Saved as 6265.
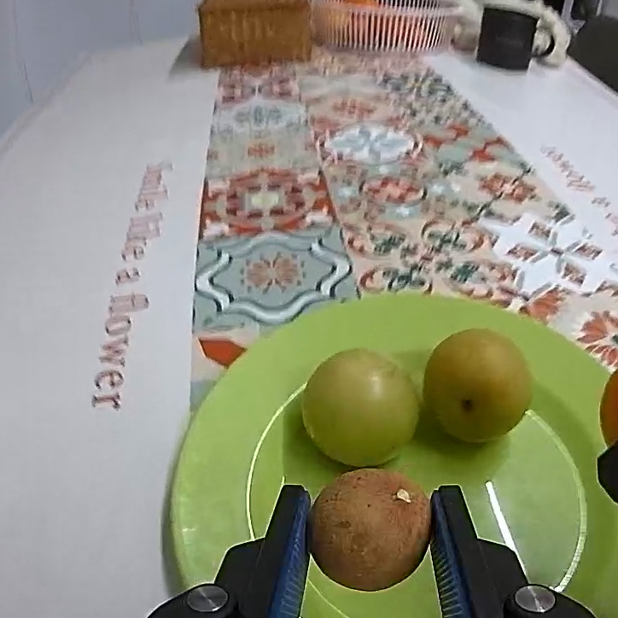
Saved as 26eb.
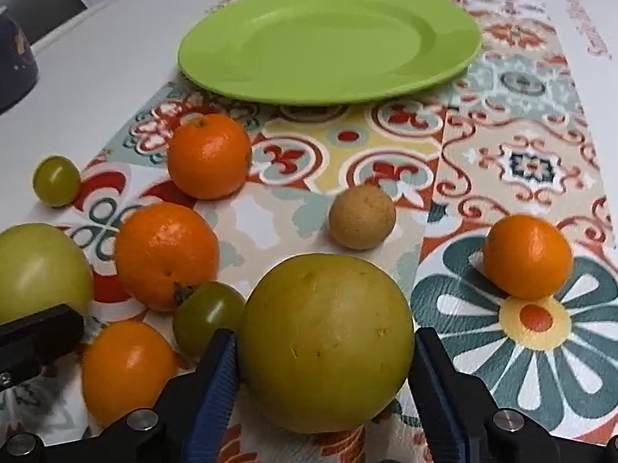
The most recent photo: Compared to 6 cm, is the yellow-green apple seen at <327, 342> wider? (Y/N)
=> N.
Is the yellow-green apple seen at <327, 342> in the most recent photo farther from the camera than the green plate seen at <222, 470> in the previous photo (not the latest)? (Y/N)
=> N.
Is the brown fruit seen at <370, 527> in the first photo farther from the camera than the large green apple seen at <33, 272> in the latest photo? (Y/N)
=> N.
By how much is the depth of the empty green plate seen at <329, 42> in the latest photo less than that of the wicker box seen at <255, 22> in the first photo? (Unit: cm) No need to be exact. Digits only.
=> 28
